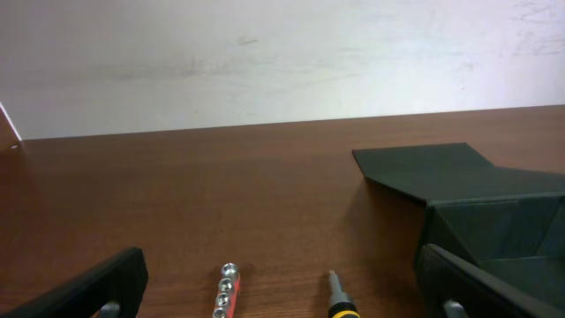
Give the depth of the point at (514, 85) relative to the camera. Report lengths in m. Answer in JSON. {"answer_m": 0.615}
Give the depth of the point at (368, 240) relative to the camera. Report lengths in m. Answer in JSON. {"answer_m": 0.326}
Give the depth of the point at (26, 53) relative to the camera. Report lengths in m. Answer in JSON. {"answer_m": 0.539}
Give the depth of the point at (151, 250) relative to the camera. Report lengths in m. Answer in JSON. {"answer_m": 0.328}
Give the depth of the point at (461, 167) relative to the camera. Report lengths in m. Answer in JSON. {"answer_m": 0.444}
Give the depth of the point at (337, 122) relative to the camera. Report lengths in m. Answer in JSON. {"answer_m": 0.619}
